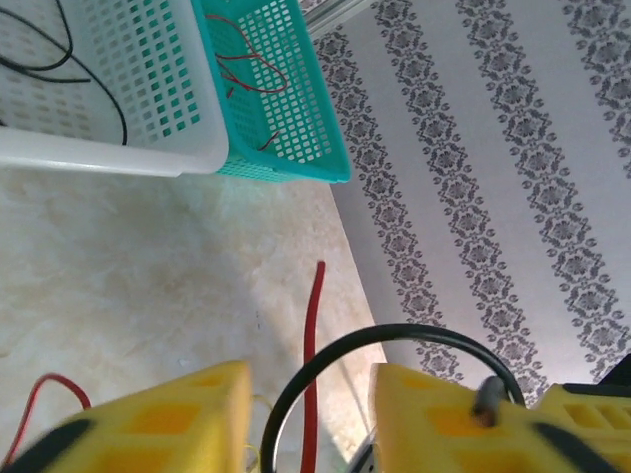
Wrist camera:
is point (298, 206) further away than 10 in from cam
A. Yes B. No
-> A.
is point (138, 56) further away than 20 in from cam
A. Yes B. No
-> B.
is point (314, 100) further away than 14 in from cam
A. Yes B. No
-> A.
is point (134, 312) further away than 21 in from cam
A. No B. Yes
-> A.
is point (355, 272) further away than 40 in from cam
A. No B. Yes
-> A.
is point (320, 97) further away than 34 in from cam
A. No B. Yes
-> A.
